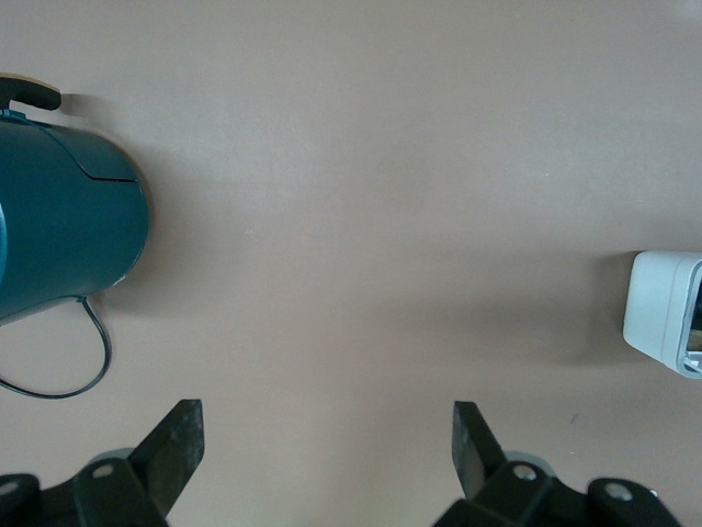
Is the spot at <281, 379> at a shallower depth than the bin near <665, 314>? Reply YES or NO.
NO.
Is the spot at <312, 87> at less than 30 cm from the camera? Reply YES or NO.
NO.
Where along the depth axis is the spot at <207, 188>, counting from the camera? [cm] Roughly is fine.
About 60 cm.
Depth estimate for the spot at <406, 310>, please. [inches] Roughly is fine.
About 25 in.
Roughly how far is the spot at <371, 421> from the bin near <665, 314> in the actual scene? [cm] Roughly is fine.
About 43 cm.
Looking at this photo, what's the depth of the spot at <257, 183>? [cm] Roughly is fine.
About 60 cm.
